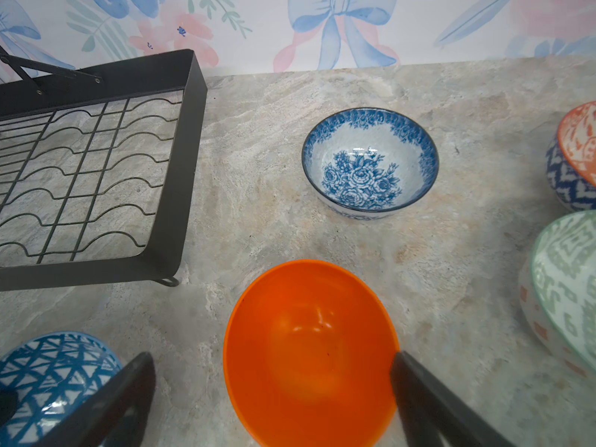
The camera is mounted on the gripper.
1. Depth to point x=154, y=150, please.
12.0 inches
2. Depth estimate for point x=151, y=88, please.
14.0 inches
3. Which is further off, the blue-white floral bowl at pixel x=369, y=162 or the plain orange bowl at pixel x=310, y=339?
the blue-white floral bowl
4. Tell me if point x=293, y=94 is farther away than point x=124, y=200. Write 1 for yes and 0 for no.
1
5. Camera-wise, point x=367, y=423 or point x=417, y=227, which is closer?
point x=367, y=423
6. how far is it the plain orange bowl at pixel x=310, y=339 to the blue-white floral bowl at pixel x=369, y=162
7.3 inches
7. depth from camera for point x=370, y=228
10.4 inches
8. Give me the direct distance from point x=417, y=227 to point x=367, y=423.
6.8 inches
